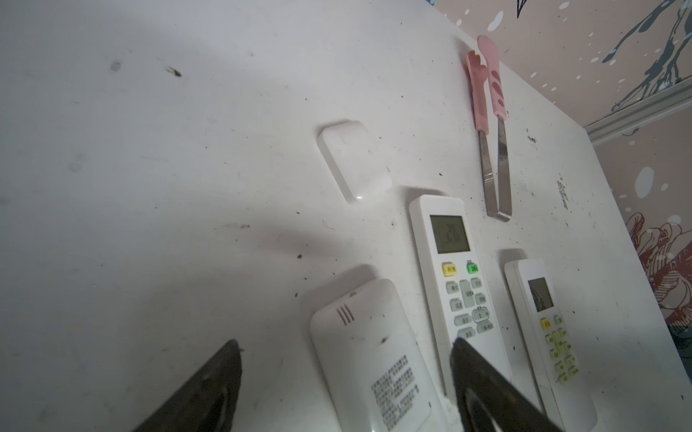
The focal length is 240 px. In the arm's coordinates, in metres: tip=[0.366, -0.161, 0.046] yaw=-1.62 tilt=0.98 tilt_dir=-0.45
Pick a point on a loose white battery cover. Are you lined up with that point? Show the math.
Loose white battery cover: pixel (354, 161)
Going straight down, the gripper lands at: (305, 344)
Error right in the picture ~ 0.021 m
Error up in the picture ~ 0.102 m
Picture right, in the arm's axes = (cos(yaw), sin(yaw)) = (cos(-1.62), sin(-1.62)) = (-0.049, -0.999)
Picture up, in the arm's axes = (-sin(yaw), cos(yaw)) = (0.999, -0.049)
Move = error right * picture right + error up * picture up = 0.021 * (-0.049, -0.999) + 0.102 * (0.999, -0.049) = (0.101, -0.026) m
New position = tip + move = (0.366, -0.161) + (0.101, -0.026) = (0.467, -0.187) m
Distance to move = sqrt(0.101**2 + (-0.026)**2) = 0.104 m
Lined up (within 0.02 m)? 0.104 >= 0.02, so no
